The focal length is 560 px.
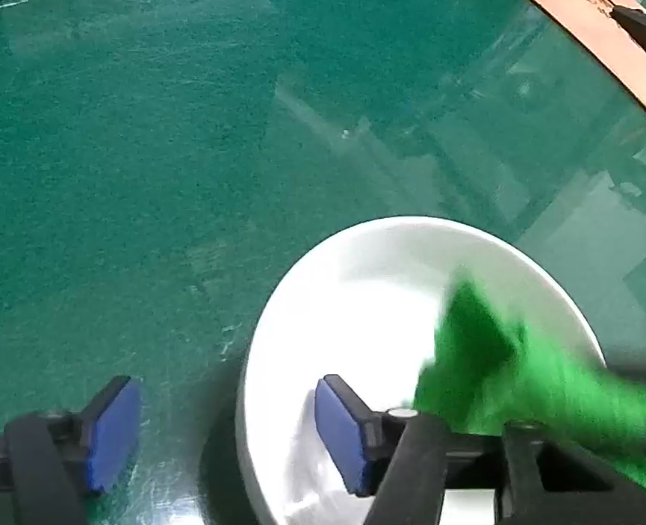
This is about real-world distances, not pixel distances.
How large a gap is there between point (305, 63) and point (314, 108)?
35mm

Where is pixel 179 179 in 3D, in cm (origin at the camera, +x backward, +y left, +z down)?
(-20.9, 5.5, -3.2)

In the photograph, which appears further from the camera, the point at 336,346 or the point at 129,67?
the point at 129,67

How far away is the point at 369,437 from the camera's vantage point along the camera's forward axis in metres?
0.105

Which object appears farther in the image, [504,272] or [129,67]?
[129,67]

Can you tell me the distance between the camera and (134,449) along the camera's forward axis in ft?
0.496

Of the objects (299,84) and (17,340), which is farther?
(299,84)

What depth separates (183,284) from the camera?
0.186 m

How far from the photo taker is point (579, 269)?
25.0 cm

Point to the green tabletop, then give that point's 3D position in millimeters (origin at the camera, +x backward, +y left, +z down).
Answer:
(33, 160), at (-195, 113, -41)

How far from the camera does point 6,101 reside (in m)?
0.207

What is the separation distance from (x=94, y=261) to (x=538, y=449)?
0.152 m

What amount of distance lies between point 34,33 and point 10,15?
0.98 inches

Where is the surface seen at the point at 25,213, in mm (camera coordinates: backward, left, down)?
(-182, 108, -18)

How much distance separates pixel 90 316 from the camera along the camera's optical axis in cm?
16.9

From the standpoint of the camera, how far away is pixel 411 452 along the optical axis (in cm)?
8.9

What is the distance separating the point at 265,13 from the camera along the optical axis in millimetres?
289

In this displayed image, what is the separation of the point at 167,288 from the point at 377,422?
10.2 cm
